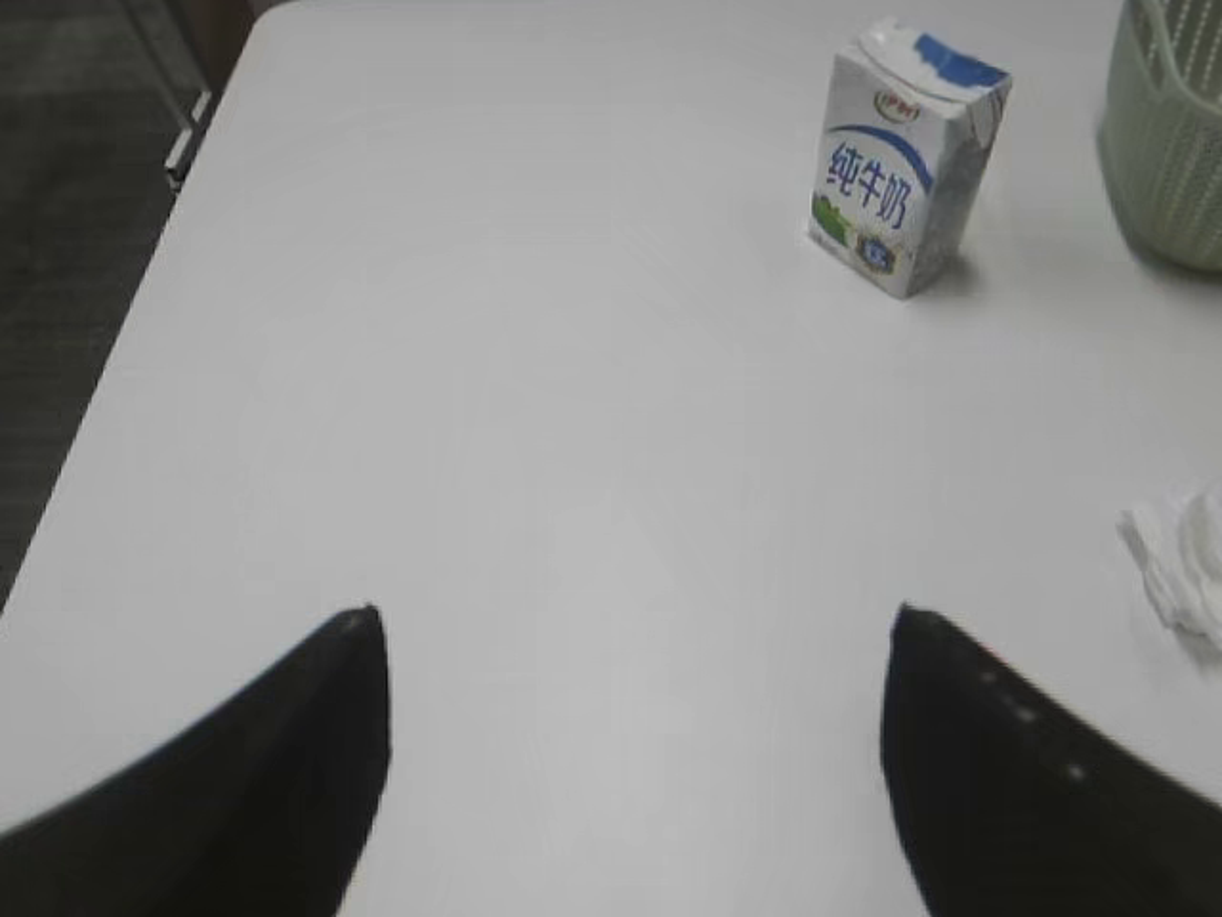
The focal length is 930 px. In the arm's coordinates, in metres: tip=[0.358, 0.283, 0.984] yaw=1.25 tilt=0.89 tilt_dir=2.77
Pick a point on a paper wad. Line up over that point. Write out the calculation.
Paper wad: at (1184, 554)
Spot straight below the gripper: (584, 876)
Offset right in the image ≈ 0.231 m
Offset up in the image ≈ 0.116 m
Image right, in the arm's axes = (cos(yaw), sin(yaw)) = (cos(1.25), sin(1.25)) = (0.315, 0.949)
Image up, in the arm's axes = (-sin(yaw), cos(yaw)) = (-0.949, 0.315)
Move = offset right × image right + offset up × image up = 0.231 × (0.315, 0.949) + 0.116 × (-0.949, 0.315) = (-0.037, 0.256) m
Target = tip + move = (0.358, 0.283) + (-0.037, 0.256) = (0.321, 0.539) m
Length of the move = √((-0.037)² + 0.256²) = 0.259 m
Lined up to begin with (within 0.02 m)? 0.259 ≥ 0.02, so no
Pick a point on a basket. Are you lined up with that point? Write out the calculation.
Basket: at (1169, 134)
Spot straight below the gripper: (584, 876)
Offset right in the image ≈ 0.243 m
Offset up in the image ≈ 0.286 m
Image right, in the arm's axes = (cos(yaw), sin(yaw)) = (cos(1.25), sin(1.25)) = (0.315, 0.949)
Image up, in the arm's axes = (-sin(yaw), cos(yaw)) = (-0.949, 0.315)
Move = offset right × image right + offset up × image up = 0.243 × (0.315, 0.949) + 0.286 × (-0.949, 0.315) = (-0.195, 0.321) m
Target = tip + move = (0.358, 0.283) + (-0.195, 0.321) = (0.163, 0.604) m
Length of the move = √((-0.195)² + 0.321²) = 0.376 m
Lined up (within 0.02 m)? 0.376 ≥ 0.02, so no
